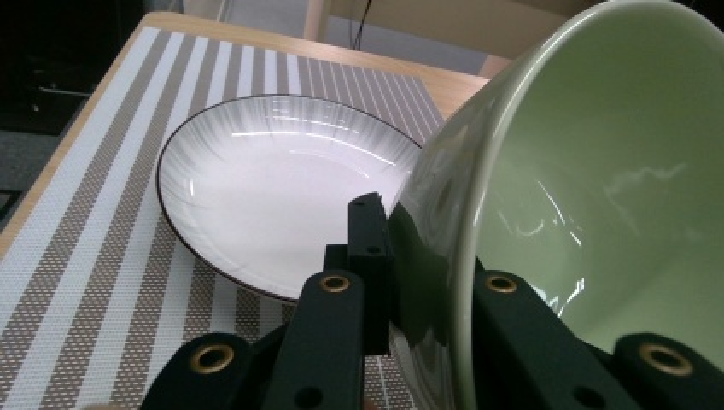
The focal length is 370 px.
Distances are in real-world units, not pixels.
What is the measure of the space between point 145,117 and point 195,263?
137mm

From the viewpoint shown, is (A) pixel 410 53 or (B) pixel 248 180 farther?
(A) pixel 410 53

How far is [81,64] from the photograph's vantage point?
1263mm

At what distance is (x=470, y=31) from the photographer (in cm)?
159.5

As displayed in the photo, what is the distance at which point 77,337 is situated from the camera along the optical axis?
0.517ft

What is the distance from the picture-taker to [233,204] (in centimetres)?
22.4

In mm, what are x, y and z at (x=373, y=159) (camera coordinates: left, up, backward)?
(-8, 35, -286)

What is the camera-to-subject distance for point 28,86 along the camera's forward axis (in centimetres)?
113.4

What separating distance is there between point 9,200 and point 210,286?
1051 millimetres

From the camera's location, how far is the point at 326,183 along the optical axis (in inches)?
10.33

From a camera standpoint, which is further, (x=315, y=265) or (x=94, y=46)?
(x=94, y=46)

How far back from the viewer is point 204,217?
0.678 ft

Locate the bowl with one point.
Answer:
(583, 212)

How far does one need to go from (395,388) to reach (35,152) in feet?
4.13

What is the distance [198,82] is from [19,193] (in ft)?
3.06

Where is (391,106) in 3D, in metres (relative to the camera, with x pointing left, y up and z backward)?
(-0.030, 0.101, -0.380)

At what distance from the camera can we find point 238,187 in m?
0.23

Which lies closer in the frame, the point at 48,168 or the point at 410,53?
the point at 48,168
